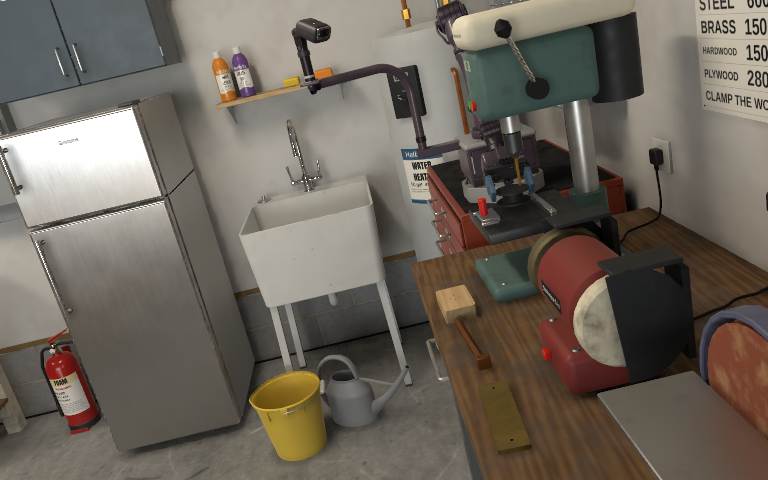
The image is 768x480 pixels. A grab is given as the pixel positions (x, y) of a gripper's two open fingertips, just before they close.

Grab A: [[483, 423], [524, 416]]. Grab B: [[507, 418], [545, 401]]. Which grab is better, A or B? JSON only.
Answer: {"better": "A", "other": "finger_hits_object"}

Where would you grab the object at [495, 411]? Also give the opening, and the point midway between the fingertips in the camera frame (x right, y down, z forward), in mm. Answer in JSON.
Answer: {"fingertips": [[481, 420], [524, 411]], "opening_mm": 70, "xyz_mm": [193, 286, 1088]}

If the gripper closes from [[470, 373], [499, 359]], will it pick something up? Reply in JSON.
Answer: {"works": true}

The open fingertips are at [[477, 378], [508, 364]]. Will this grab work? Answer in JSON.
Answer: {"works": false, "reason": "misses"}

